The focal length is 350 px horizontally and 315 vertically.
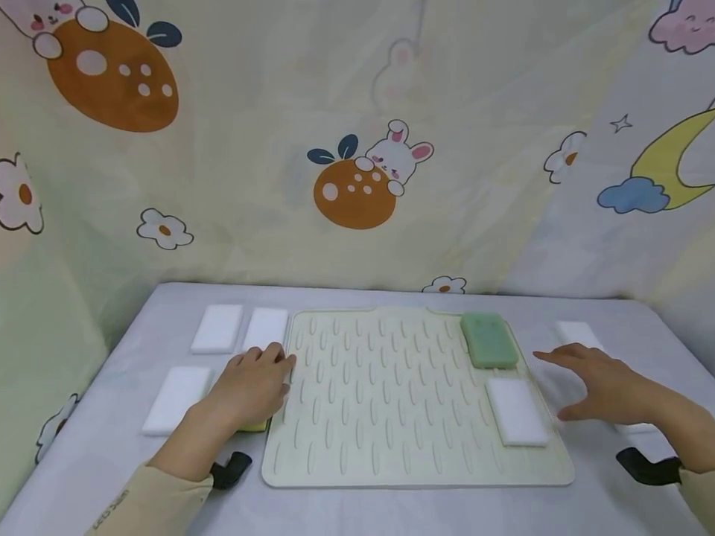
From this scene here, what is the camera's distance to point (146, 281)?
0.642 meters

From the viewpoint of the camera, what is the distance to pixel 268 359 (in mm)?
486

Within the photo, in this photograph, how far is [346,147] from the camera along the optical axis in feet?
1.669

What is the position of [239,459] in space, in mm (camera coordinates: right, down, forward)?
(-141, 255, 424)

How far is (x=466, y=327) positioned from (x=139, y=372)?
52.3 cm

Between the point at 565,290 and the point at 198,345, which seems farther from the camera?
the point at 565,290

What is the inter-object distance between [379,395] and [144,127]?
1.708 feet

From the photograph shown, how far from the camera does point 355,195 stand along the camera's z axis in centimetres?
55.8

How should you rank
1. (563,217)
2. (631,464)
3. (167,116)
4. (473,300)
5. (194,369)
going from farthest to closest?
(473,300) > (563,217) > (194,369) > (167,116) > (631,464)

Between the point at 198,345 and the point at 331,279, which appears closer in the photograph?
the point at 198,345

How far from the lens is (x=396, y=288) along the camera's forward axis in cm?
69.4

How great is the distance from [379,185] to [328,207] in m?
0.098

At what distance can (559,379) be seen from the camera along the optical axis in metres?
0.546

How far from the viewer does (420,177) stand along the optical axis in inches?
20.09

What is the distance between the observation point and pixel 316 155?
522 millimetres

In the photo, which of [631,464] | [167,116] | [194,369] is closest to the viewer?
[631,464]

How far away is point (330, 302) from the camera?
66.9 centimetres

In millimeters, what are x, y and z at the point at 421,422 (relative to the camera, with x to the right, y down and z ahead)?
(91, 242, 486)

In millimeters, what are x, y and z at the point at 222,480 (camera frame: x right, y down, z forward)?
(-149, 263, 395)

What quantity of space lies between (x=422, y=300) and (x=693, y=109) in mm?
503

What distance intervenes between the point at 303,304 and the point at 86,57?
469mm

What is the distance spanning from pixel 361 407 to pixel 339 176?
0.385 m
